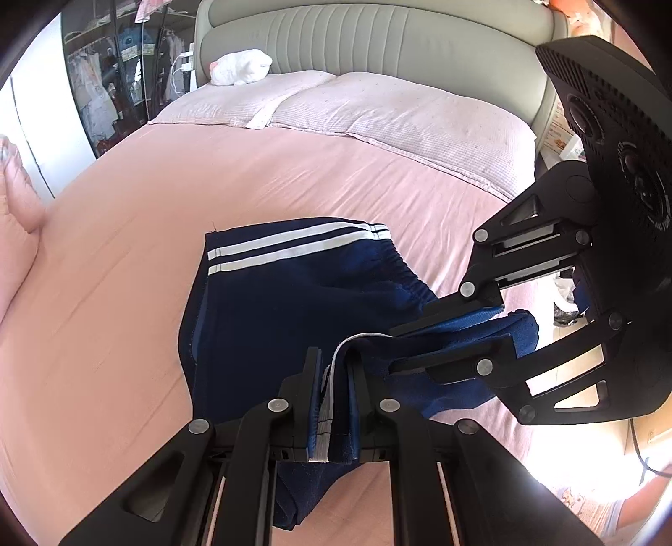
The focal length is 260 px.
The spot at pixel column 363, row 135 is how far from the spot at pixel column 188, row 261 (cm)? 42.2
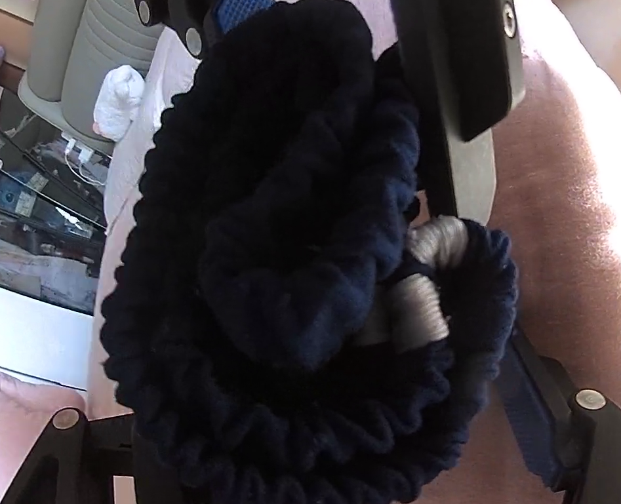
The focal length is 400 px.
The spot at pixel column 103, row 128 is how far from the spot at pixel column 540, row 501 (cm)? 136.2
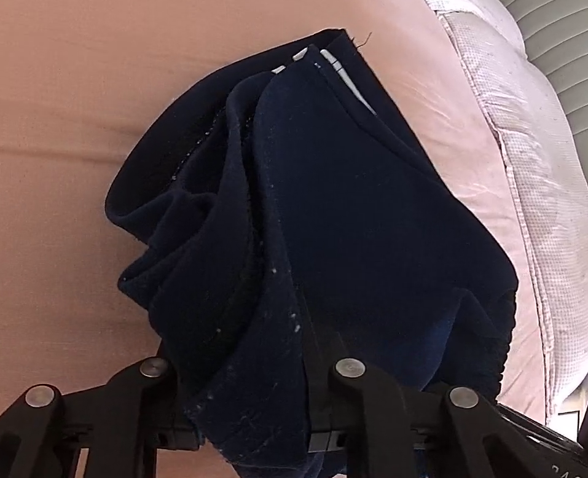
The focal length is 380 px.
The spot at pixel column 214, row 461 is how far from the spot at pixel column 19, row 247 (cm)? 11.0
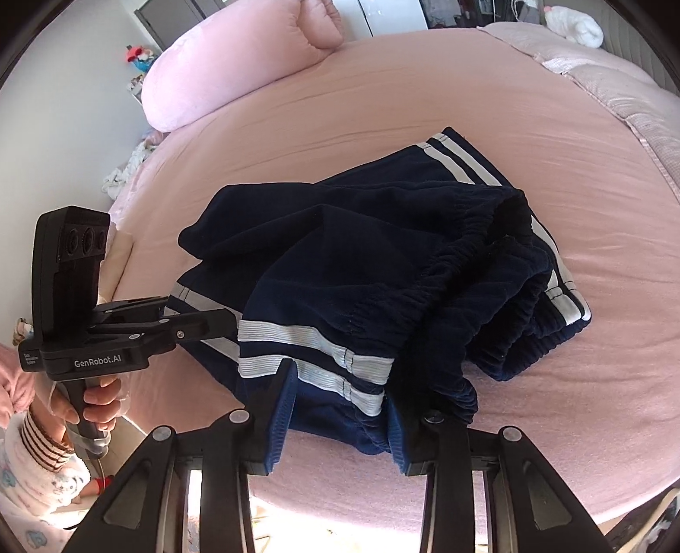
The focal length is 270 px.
The spot at pixel column 490, row 260 is how far from the spot at pixel column 242, row 181 (cm)? 31.8
